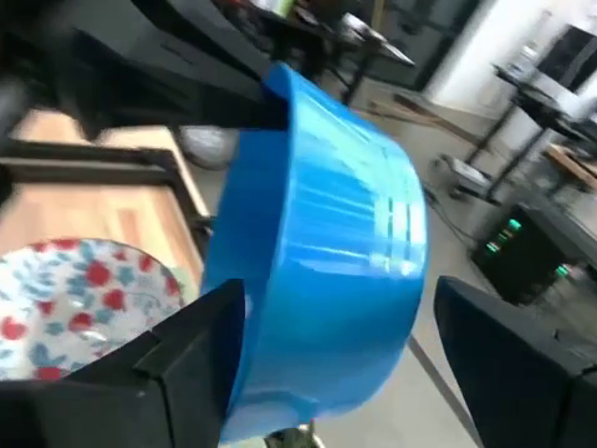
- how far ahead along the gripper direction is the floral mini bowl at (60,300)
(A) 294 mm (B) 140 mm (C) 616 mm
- (B) 140 mm
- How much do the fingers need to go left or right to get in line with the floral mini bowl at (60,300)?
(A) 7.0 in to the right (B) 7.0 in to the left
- (B) 7.0 in to the left
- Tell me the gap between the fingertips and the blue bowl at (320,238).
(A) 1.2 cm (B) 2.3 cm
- (B) 2.3 cm
